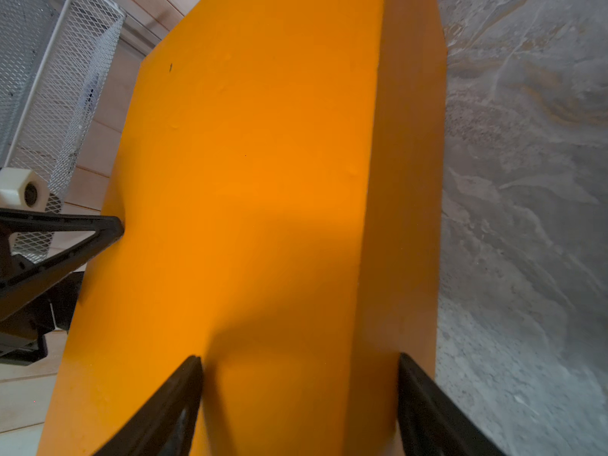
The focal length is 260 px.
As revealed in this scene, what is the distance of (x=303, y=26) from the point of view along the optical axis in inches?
3.64

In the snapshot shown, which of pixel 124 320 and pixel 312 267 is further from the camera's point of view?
pixel 124 320

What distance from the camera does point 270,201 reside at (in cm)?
8.5

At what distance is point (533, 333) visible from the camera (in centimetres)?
13.1

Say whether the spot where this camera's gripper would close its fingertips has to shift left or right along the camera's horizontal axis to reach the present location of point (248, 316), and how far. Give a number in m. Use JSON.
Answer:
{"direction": "left", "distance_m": 0.017}

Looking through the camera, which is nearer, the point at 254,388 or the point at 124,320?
the point at 254,388

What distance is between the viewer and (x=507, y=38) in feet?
0.54

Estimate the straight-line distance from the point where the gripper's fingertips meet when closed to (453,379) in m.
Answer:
0.10

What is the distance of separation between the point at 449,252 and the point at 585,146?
80 mm

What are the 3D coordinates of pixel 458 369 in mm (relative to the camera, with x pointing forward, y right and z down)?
(146, 87, 75)

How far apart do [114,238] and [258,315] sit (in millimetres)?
142

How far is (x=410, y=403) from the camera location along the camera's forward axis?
77mm

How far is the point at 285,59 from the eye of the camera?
3.76 inches

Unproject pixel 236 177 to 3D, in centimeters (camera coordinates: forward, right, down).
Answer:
(10.0, -2.7, -1.9)

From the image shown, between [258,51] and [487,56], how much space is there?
15.8cm

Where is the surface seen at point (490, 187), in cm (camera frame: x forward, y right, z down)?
(15.5, 11.1, -2.3)

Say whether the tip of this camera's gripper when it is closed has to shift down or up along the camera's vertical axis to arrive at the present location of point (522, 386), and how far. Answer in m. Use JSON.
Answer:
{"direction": "down", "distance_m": 0.024}

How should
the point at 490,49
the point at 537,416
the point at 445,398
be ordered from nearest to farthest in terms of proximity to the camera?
the point at 445,398 → the point at 537,416 → the point at 490,49

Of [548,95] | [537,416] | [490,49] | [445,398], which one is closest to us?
[445,398]

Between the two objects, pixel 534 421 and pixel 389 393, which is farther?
pixel 534 421

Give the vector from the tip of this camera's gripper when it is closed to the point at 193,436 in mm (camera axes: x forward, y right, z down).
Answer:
(-24, -30, 5)

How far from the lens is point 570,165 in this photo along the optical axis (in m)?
0.14

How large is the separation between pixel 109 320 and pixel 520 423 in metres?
0.23

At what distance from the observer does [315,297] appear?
0.07m

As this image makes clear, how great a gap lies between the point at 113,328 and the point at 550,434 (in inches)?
9.02

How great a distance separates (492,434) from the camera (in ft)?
0.44

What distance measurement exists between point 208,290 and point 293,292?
41mm
